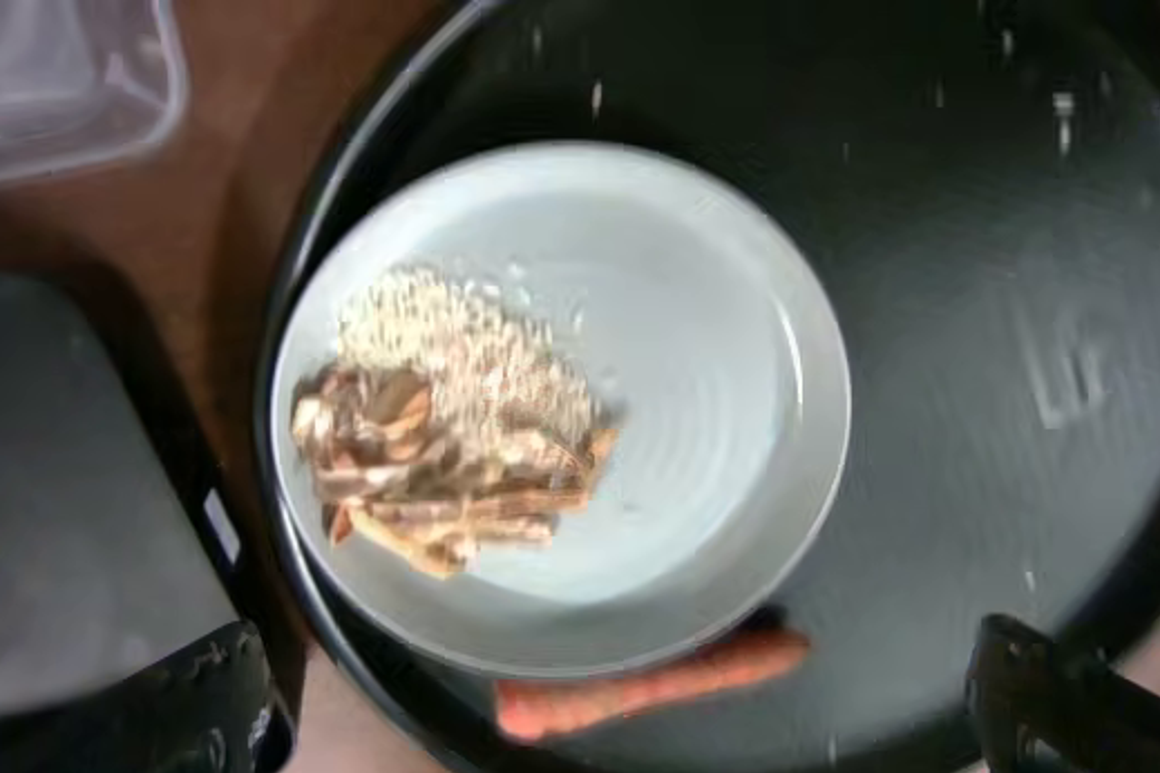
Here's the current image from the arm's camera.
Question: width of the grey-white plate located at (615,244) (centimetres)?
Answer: 18.7 centimetres

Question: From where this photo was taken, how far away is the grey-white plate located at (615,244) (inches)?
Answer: 9.0 inches

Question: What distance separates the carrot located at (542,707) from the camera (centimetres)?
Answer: 27.2 centimetres

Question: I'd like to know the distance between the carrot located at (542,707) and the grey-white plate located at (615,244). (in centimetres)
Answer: 17.2 centimetres

